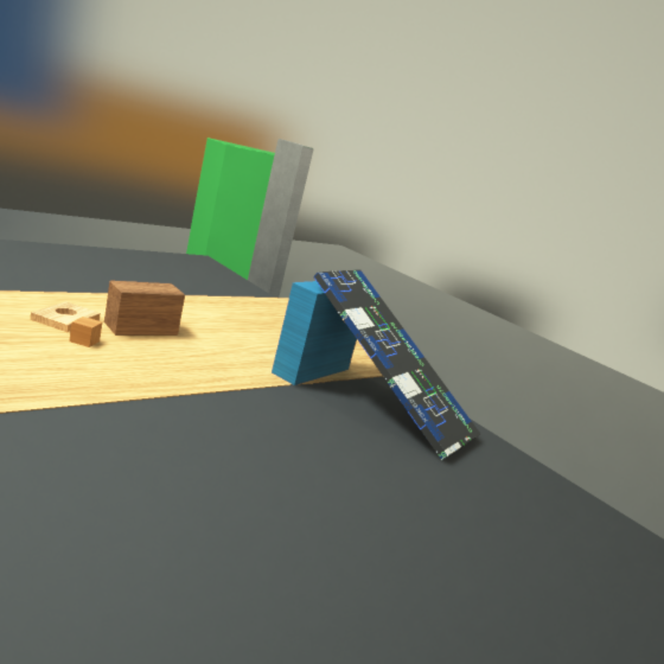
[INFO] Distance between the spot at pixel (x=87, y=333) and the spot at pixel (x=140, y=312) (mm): 76
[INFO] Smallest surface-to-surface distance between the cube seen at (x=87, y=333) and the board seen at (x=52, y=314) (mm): 15
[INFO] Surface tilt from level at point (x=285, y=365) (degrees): 90
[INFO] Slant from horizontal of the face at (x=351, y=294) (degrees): 31
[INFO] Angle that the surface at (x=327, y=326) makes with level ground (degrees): 90
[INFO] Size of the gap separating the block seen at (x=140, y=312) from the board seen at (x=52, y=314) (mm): 8
